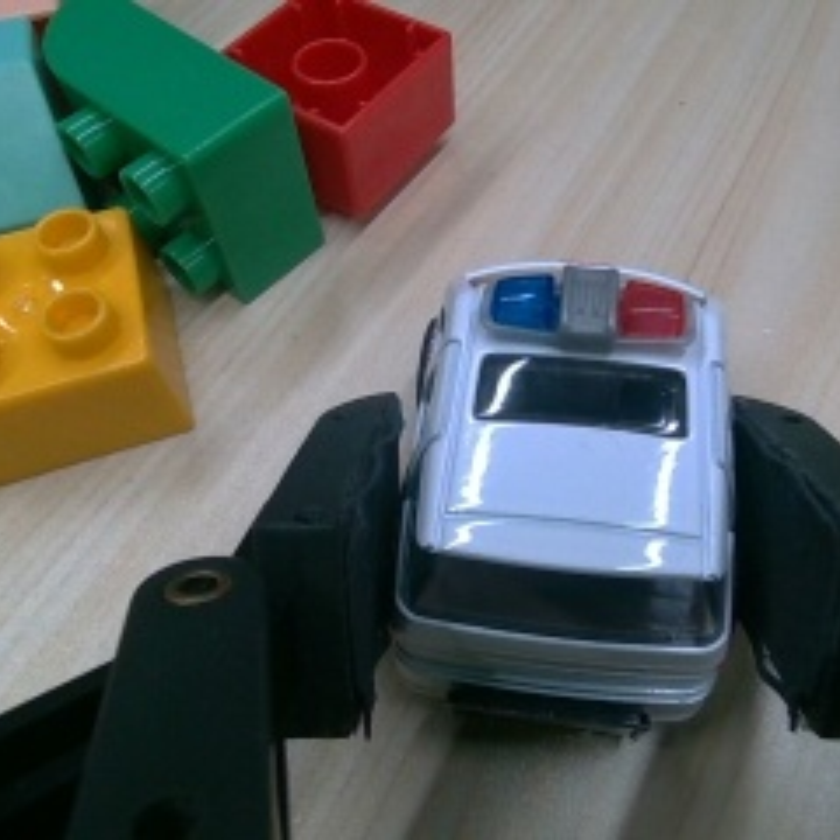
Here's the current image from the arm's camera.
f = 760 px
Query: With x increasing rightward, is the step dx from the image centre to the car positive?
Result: Yes.
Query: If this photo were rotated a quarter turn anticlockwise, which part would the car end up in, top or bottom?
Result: Top.
